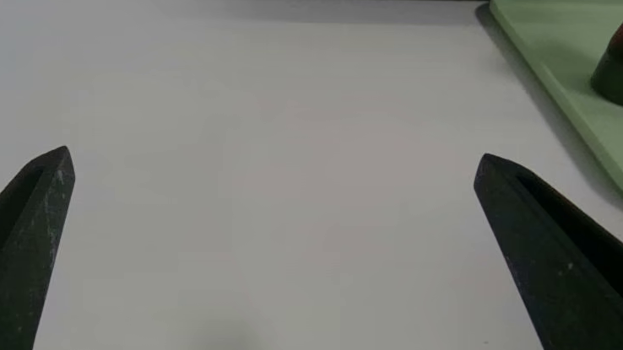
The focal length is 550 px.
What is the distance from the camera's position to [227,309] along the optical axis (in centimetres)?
22.7

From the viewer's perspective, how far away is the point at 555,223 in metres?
0.10

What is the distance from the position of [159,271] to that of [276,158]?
0.322ft

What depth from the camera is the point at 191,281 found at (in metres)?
0.24

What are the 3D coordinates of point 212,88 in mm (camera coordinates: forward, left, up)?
(350, 65, 56)

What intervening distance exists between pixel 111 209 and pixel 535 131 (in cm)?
25.4

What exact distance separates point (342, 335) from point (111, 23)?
306 mm

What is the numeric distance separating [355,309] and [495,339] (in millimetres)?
57

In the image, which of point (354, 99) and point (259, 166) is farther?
point (354, 99)

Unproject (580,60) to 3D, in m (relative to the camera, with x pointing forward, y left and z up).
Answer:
(0.419, -0.189, 0.082)

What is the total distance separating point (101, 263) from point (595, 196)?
25.7cm

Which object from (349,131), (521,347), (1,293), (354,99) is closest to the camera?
(1,293)

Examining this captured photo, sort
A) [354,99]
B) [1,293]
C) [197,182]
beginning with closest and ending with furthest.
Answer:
[1,293], [197,182], [354,99]

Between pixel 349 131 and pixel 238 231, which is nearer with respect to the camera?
pixel 238 231

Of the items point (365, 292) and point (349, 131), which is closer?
point (365, 292)

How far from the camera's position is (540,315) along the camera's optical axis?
0.11m

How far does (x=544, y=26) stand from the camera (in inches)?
18.05

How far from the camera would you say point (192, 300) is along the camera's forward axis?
228 millimetres

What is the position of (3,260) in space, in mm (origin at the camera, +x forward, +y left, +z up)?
(80, 49, -14)

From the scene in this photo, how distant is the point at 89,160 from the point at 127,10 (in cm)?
18.9

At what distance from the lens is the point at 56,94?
0.33m

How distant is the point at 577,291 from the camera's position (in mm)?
95

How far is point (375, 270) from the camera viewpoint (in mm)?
253
